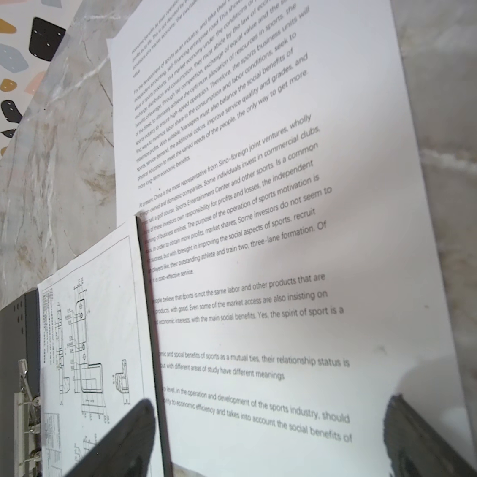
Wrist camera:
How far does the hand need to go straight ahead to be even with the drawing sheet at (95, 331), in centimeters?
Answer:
11.7
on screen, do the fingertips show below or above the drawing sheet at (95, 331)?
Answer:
below
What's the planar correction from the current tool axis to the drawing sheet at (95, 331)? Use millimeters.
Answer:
left: 140, down: 70
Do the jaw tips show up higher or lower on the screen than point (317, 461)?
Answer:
higher
